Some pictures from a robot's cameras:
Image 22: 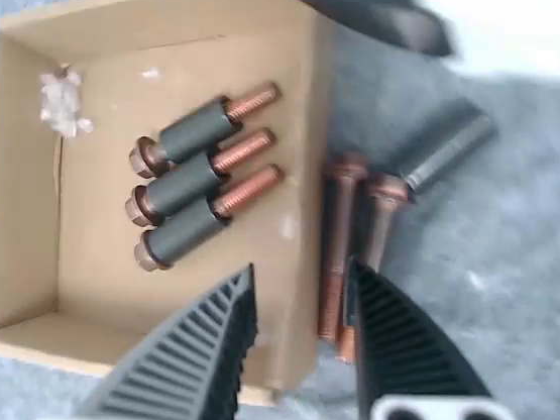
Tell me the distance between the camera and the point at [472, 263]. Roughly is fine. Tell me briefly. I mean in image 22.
Roughly 17 cm.
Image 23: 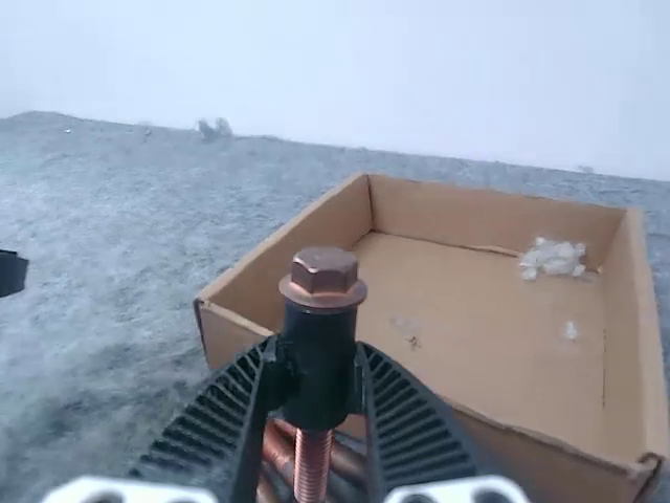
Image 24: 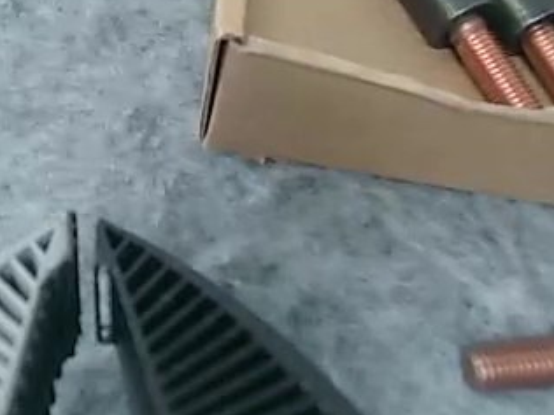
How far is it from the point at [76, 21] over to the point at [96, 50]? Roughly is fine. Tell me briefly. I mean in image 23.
4 cm or so.
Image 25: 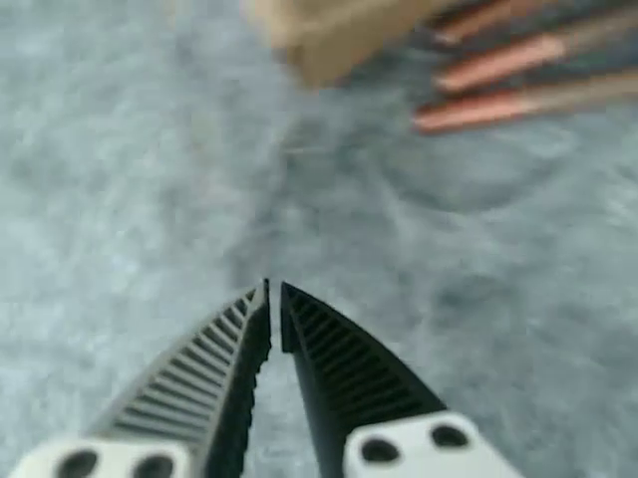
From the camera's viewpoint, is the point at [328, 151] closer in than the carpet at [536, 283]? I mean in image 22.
no
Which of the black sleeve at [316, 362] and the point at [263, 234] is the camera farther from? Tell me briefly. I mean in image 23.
The point at [263, 234] is the more distant one.
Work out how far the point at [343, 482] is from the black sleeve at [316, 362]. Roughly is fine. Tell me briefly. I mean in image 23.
That's roughly 7 cm.
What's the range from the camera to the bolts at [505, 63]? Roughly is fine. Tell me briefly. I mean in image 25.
That's 12 cm.
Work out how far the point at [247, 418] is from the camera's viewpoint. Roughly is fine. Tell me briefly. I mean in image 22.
20 cm or so.
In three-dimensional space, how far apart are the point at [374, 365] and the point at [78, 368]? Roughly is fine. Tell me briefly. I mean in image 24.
The distance is about 6 cm.
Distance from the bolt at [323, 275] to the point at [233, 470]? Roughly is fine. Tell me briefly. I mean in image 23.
The distance is about 4 cm.
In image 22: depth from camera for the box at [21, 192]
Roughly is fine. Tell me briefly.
It's roughly 24 cm from the lens.
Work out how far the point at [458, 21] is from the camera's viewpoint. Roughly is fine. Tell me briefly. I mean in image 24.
Looks like 21 cm.
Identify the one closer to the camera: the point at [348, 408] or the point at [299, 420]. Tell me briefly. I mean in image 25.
Pretty sure it's the point at [348, 408].
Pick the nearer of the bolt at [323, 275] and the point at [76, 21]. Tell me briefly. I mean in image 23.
The bolt at [323, 275], I think.
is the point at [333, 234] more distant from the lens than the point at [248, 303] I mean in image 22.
yes
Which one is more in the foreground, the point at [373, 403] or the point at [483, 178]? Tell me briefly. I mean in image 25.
The point at [373, 403] is in front.
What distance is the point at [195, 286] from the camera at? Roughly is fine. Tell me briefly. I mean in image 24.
Estimated at 11 cm.
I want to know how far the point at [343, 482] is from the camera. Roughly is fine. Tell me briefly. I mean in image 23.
Looks like 16 cm.
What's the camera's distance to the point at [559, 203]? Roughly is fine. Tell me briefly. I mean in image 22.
The point at [559, 203] sits about 16 cm away.
